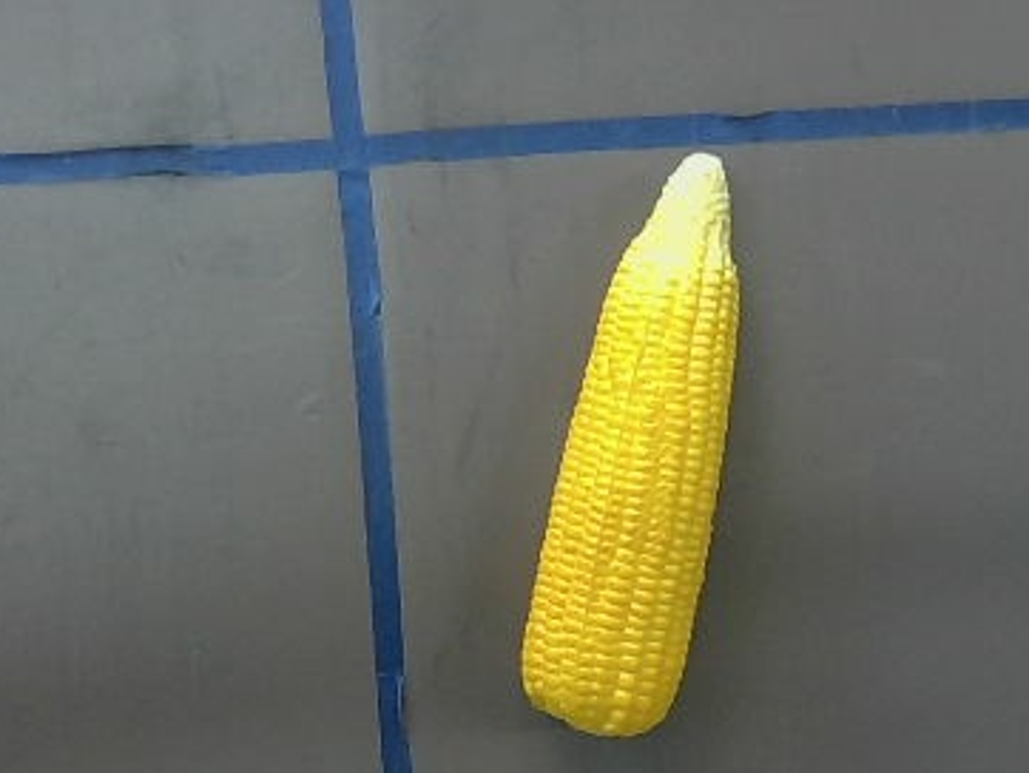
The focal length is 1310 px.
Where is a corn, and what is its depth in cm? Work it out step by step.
Position in the image: (623, 561)
Edges: (587, 732), (707, 156)
Span in the image = sqrt((707 - 587)**2 + (732 - 156)**2) = 588 px
True span ~ 18.0 cm
Depth = focal length * true span / span in the image = 1310 * 18.0 / 588 = 40.1 cm
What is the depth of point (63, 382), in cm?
42.7
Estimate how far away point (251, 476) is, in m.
0.43
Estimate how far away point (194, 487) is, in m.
0.43
